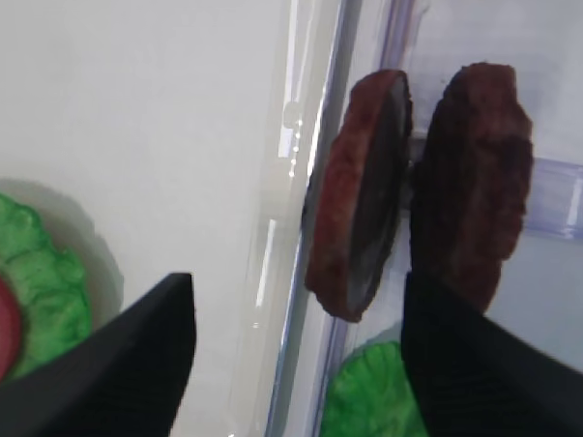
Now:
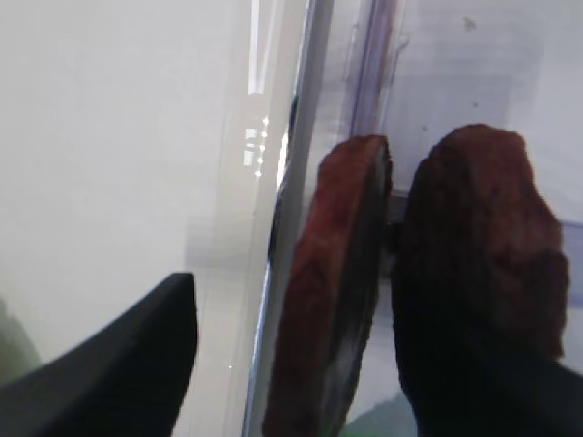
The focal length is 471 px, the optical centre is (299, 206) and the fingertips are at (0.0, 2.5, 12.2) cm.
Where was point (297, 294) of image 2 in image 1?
[332, 175]
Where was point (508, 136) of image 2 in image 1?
[501, 67]
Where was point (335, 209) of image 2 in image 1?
[362, 112]
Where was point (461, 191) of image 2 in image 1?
[462, 110]
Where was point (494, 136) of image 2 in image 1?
[490, 68]
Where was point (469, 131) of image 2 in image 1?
[472, 67]
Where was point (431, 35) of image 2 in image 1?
[449, 1]
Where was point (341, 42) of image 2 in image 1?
[373, 8]
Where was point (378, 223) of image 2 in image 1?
[399, 158]
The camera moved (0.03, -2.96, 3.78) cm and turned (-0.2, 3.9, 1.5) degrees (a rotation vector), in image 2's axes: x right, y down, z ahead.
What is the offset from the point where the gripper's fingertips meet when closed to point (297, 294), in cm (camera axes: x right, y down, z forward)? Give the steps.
Match in image 1: (332, 175)
Lens distortion: small
Without the rotation = (332, 175) rotated by (0.2, -3.9, -1.5) degrees = (299, 173)
Shift in y = 173 − 294 = -121 px
Pixels from centre = 173 − 206 = -33 px
Depth = (focal length × move down − pixels from centre × move ahead) / shift = (471 × (-2.96) − (-33) × 3.78) / (-121) = (-1394.16 − (-124.74)) / (-121) = -1269.42 / (-121) = 10.5 cm
Right of the camera = (x − centre x) × depth / focal length = (297 − 299) × 10.5 / 471 = 0.0 cm
Down from the camera = (y − centre y) × depth / focal length = (294 − 206) × 10.5 / 471 = 2.0 cm
Offset = (right, down, depth) − fingertips = (0.0, 2.0, 10.5) − (0.0, 2.5, 12.2) = (0.0, -0.5, -1.7) cm
Between the fingers? maybe
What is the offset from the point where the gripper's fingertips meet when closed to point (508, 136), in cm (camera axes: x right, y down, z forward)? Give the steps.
Match in image 1: (501, 67)
Lens distortion: small
Without the rotation = (501, 67) rotated by (0.2, -3.9, -1.5) degrees = (461, 64)
Shift in y = 64 − 136 = -72 px
Pixels from centre = 64 − 206 = -142 px
Depth = (focal length × move down − pixels from centre × move ahead) / shift = (471 × (-2.96) − (-142) × 3.78) / (-72) = (-1394.16 − (-536.76)) / (-72) = -857.4 / (-72) = 11.9 cm
Right of the camera = (x − centre x) × depth / focal length = (508 − 299) × 11.9 / 471 = 5.3 cm
Down from the camera = (y − centre y) × depth / focal length = (136 − 206) × 11.9 / 471 = -1.8 cm
Offset = (right, down, depth) − fingertips = (5.3, -1.8, 11.9) − (0.0, 2.5, 12.2) = (5.3, -4.3, -0.3) cm
Between the fingers? no
